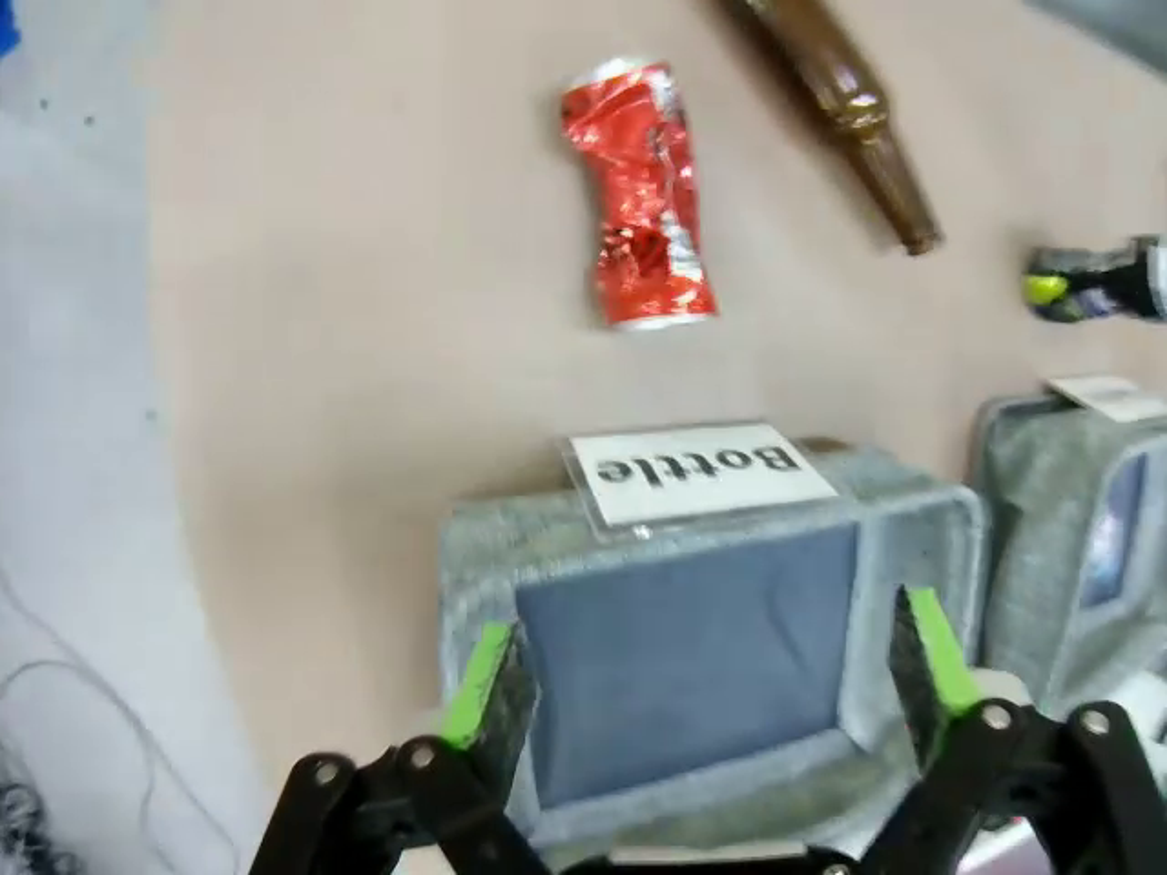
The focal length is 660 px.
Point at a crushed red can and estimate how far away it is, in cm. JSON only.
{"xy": [622, 110], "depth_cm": 26.5}
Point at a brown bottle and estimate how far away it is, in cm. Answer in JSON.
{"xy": [799, 35], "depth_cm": 27.8}
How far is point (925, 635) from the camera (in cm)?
10.8
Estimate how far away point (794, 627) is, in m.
0.38
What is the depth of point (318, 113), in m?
0.27
